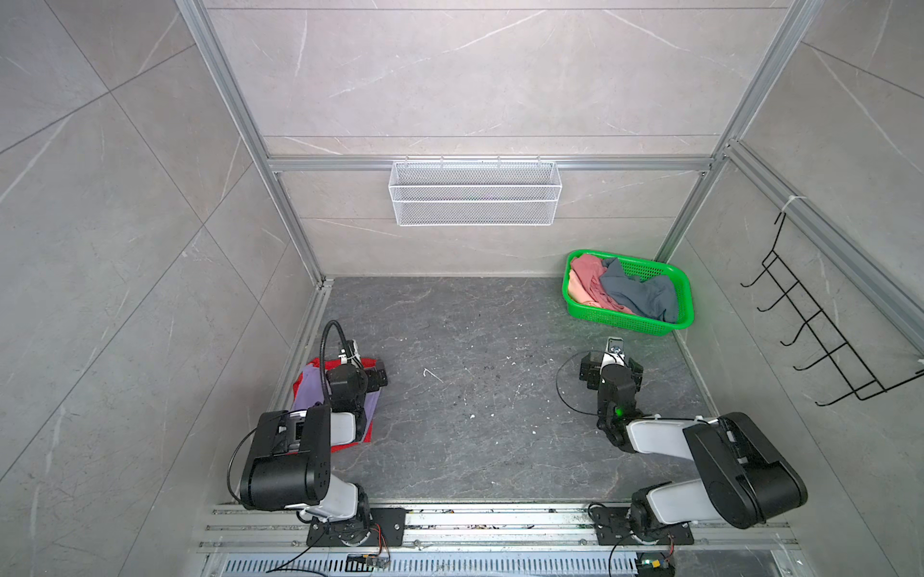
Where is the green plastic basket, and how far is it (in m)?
(634, 267), 1.159 m
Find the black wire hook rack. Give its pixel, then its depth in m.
(782, 274), 0.763 m
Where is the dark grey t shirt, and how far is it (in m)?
(655, 298), 1.080 m
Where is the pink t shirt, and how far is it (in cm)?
(585, 285), 105.9 cm
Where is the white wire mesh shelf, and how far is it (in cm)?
(415, 197), 89.5 cm
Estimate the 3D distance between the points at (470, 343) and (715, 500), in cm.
68.9
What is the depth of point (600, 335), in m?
1.082
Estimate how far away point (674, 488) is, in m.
0.584
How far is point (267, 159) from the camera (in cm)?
91.2
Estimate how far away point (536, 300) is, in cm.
116.5
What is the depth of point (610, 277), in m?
1.097
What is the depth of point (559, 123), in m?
0.868
